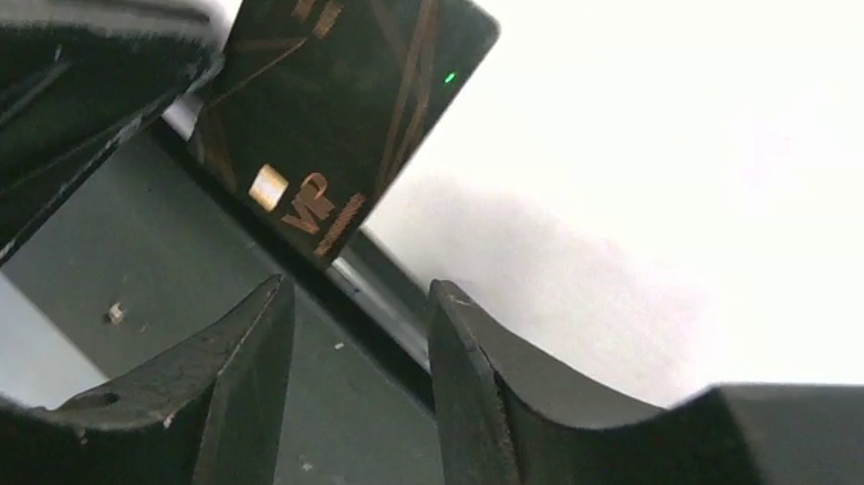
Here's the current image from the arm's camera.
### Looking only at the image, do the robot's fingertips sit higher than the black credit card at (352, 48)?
No

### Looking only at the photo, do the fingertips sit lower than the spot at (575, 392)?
No

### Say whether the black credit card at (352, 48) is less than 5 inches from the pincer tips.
Yes

